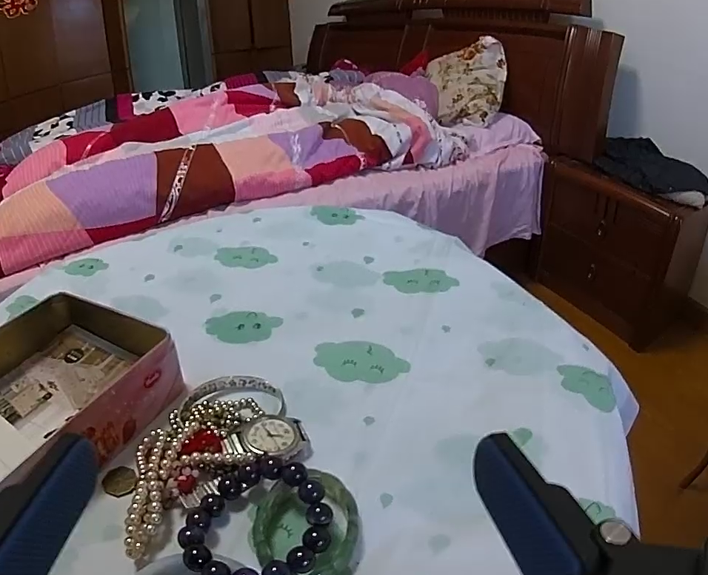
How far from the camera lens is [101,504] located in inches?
8.51

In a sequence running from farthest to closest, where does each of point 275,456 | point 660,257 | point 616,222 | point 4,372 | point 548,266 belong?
point 548,266 > point 616,222 > point 660,257 > point 4,372 > point 275,456

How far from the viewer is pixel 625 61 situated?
4.252 feet

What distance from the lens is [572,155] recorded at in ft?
4.599

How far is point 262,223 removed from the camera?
536 mm

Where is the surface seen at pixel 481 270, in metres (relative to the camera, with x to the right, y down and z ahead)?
(0.126, -0.017, 0.437)

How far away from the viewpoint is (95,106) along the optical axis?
1797 mm

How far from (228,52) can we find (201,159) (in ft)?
8.349

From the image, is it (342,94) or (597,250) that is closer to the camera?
(597,250)

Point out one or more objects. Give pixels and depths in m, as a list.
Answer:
- open pink tin box (147, 386): 0.270 m
- wooden nightstand (620, 247): 1.229 m

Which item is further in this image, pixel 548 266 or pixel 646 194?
pixel 548 266

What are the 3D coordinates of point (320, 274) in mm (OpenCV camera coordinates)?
(-32, -12, 438)

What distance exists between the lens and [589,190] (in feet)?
4.222

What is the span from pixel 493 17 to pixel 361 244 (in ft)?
5.450

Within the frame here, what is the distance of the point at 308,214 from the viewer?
21.54 inches

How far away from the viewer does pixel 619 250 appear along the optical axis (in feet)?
4.049

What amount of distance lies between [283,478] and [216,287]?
24.8 centimetres

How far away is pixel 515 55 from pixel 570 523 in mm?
1793
